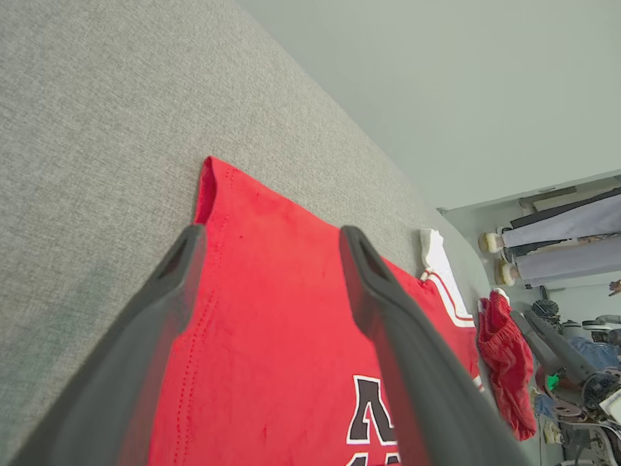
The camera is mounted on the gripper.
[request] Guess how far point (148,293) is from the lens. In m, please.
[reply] 0.072m.
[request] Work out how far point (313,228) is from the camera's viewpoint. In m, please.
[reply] 0.227m.
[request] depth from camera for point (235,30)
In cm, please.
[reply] 22.2cm.
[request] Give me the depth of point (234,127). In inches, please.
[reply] 7.6in.
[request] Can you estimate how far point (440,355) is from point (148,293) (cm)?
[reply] 6.2cm.
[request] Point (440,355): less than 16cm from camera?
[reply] Yep.
